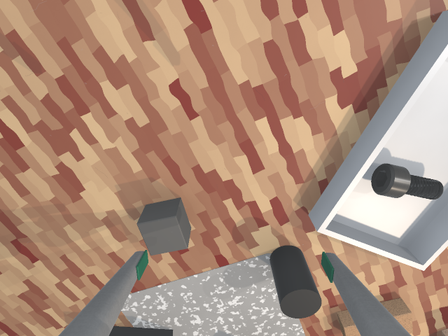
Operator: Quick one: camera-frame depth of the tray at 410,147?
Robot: 25.8 centimetres, roughly.
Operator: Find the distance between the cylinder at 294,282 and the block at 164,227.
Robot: That's roughly 13.7 centimetres.
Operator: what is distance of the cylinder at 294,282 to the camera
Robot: Its depth is about 26.0 centimetres.
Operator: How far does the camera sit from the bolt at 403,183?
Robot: Somewhere near 24.0 centimetres.
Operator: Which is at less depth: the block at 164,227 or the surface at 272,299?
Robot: The block at 164,227.
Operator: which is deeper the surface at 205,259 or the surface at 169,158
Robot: the surface at 205,259
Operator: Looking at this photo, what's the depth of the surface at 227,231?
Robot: It's about 30.0 centimetres away.
